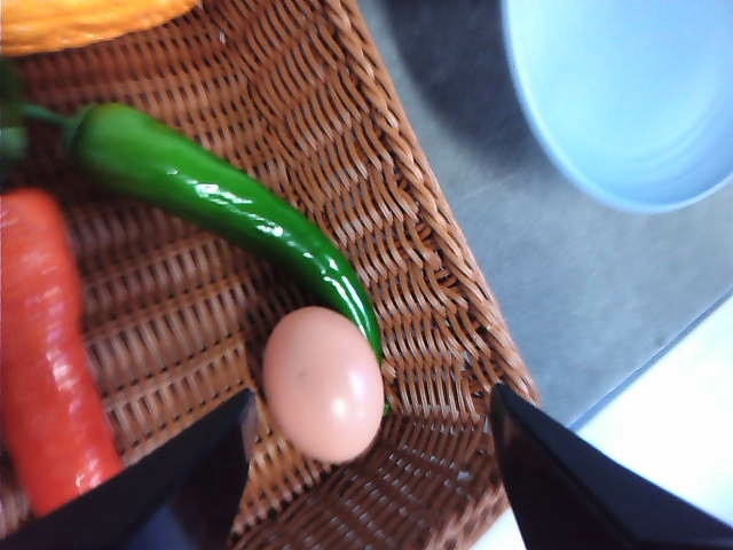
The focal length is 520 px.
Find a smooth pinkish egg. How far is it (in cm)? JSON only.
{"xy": [323, 385], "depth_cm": 18.4}
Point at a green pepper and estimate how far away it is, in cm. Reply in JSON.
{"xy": [229, 201], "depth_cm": 19.2}
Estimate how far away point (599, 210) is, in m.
0.342
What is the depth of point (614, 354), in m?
0.328
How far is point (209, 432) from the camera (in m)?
0.100
